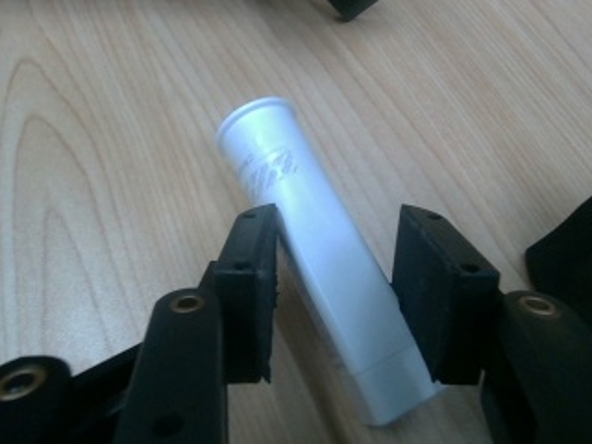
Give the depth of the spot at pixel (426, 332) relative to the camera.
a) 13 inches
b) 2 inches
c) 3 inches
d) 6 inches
c

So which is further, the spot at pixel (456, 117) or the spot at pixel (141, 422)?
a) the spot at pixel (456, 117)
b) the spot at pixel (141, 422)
a

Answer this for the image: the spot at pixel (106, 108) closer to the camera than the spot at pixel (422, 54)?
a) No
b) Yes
b

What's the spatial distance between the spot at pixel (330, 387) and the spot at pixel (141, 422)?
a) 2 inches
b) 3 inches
b

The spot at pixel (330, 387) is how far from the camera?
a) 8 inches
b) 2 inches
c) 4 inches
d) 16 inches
c

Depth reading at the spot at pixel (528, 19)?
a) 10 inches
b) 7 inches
b

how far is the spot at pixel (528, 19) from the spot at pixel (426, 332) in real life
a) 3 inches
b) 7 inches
b

